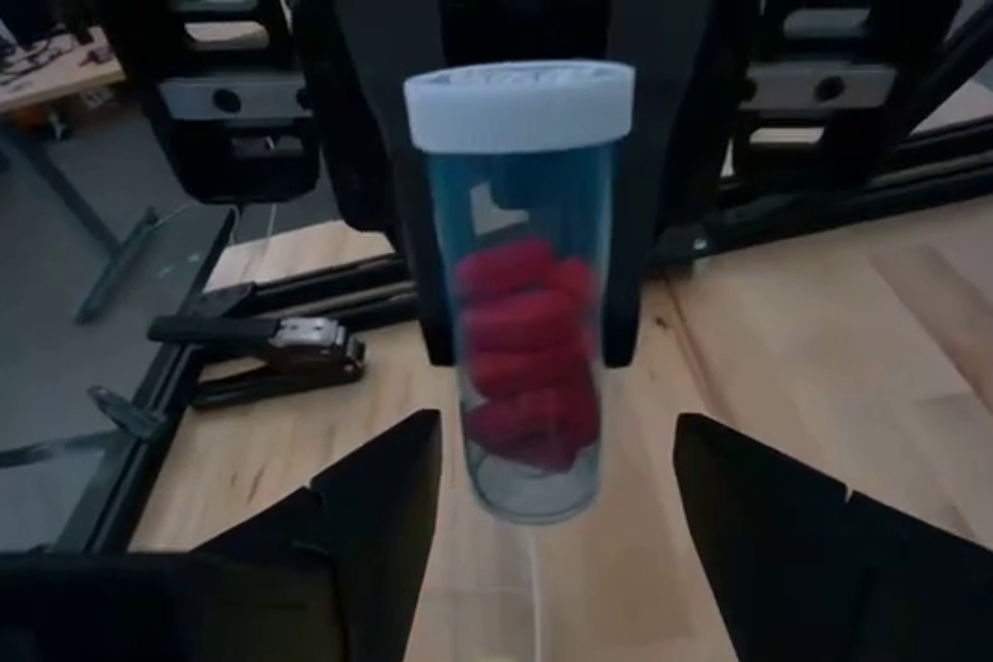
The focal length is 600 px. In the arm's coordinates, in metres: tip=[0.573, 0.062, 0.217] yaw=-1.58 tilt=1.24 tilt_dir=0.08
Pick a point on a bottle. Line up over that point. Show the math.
Bottle: pixel (521, 300)
Going straight down, the gripper lands at: (571, 445)
Gap right in the image ≈ 0.001 m
Gap up in the image ≈ -0.008 m (measured parallel to the ground, though from here the point appears above the landing spot)
Image right, in the arm's axes = (cos(yaw), sin(yaw)) = (cos(-1.58), sin(-1.58)) = (-0.009, -1.000)
Image up, in the arm's axes = (-sin(yaw), cos(yaw)) = (1.000, -0.009)
Move = gap right × image right + gap up × image up = 0.001 × (-0.009, -1.000) + (-0.008) × (1.000, -0.009) = (-0.008, -0.001) m
Target = tip + move = (0.573, 0.062) + (-0.008, -0.001) = (0.565, 0.061) m
Length of the move = √((-0.008)² + (-0.001)²) = 0.008 m
Lined up before moving (within 0.02 m)? 0.008 < 0.02, so yes
